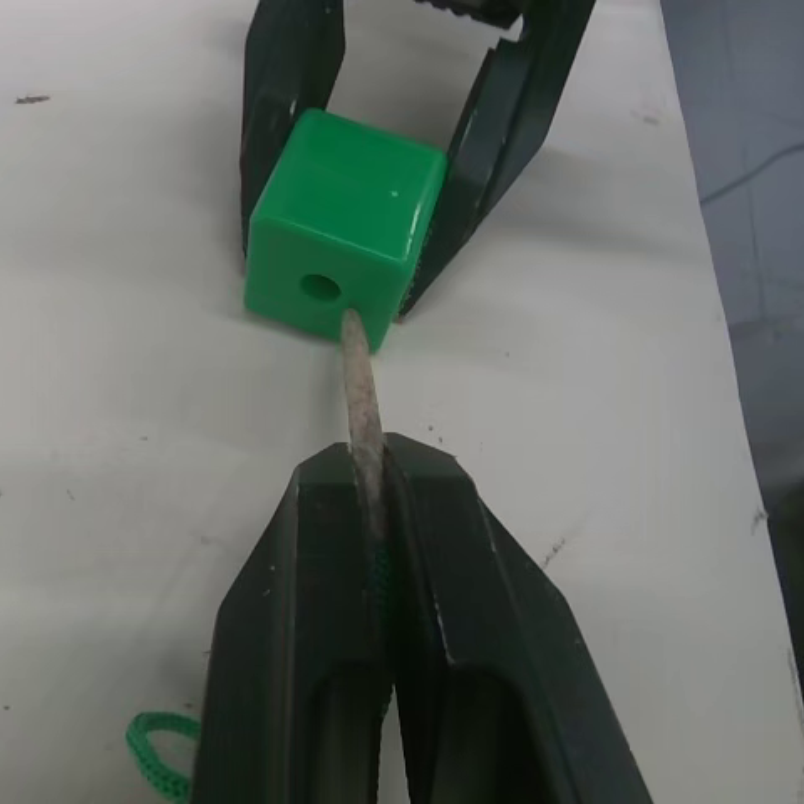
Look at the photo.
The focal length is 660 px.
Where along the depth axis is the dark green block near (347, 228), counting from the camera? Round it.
It's about 11 centimeters away.

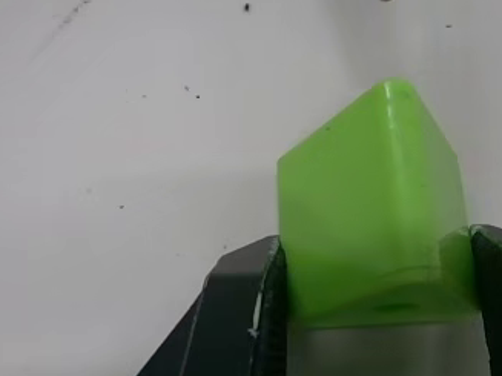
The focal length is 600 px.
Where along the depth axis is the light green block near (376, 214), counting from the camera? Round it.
It's about 8 centimeters away.

